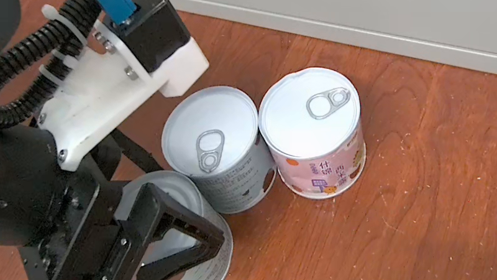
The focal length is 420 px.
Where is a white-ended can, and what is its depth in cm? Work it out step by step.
Location: (213, 147)
Opposite edges: (171, 167), (260, 138)
Span in the image = √((260 - 171)² + (167 - 138)²) = 94 px
True span ≈ 6.7 cm
Depth = focal length × true span / span in the image = 420 × 6.7 / 94 = 29.9 cm
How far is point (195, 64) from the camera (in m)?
0.231
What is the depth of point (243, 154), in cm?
29.6
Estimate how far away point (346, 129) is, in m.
0.291
